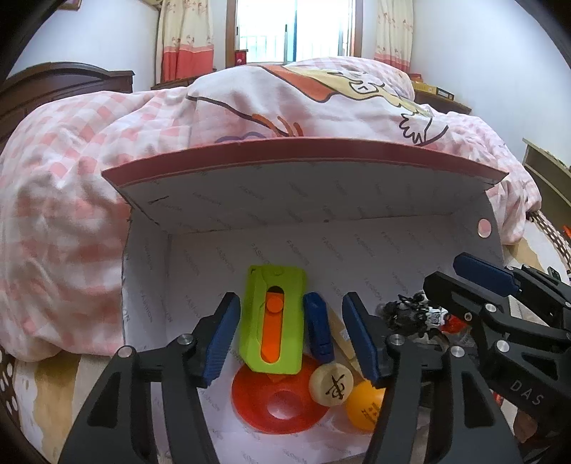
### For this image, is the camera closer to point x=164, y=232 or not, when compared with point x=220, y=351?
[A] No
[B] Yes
A

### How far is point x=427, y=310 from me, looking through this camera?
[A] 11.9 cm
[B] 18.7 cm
A

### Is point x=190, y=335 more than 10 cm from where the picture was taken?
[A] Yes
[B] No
B

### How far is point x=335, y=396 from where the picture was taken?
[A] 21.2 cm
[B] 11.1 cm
B

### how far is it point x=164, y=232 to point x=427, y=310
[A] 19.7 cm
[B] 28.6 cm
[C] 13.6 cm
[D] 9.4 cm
A

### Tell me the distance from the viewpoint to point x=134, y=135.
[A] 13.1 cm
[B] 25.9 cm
A

